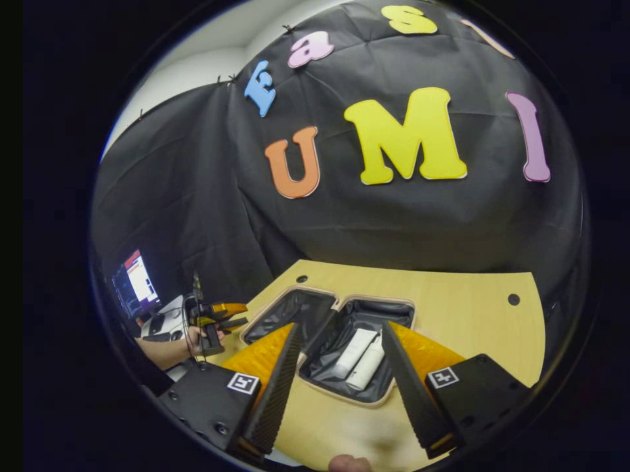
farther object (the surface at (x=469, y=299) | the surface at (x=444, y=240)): The surface at (x=444, y=240).
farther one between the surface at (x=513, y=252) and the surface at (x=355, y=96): The surface at (x=355, y=96).
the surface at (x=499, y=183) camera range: 48.6 centimetres.
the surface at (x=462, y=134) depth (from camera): 49.5 centimetres.
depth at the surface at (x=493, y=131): 41.8 centimetres.
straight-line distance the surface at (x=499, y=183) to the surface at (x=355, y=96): 61.9 centimetres.
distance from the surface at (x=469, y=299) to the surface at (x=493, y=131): 62.7 centimetres.
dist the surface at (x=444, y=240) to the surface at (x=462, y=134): 45.1 centimetres.
